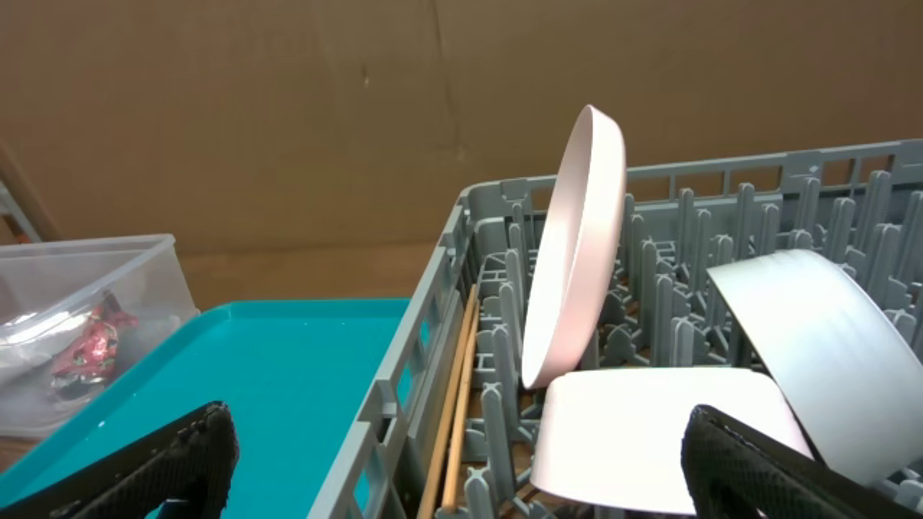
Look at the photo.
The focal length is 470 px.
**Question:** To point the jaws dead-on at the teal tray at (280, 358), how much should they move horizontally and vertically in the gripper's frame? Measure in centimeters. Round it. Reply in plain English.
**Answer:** Aligning the claw with the teal tray at (280, 358) in the gripper's frame takes 17 centimeters to the left and 20 centimeters down.

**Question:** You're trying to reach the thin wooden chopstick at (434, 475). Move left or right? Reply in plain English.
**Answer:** To grasp the thin wooden chopstick at (434, 475), the jaws have to slide left.

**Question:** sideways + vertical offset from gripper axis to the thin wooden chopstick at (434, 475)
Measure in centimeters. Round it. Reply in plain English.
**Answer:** The alignment correction needed for the thin wooden chopstick at (434, 475) in the gripper frame is 1 centimeter to the left and 16 centimeters down.

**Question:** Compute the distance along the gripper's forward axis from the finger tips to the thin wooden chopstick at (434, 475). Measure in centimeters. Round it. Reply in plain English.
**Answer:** Ignoring sideways offset, the thin wooden chopstick at (434, 475) is ahead of the fingertips along the gripper's axis by 13 centimeters.

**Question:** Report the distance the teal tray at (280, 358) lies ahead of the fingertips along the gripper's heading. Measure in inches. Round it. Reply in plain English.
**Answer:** The along-axis distance from the fingertips to the teal tray at (280, 358) works out to 12 inches.

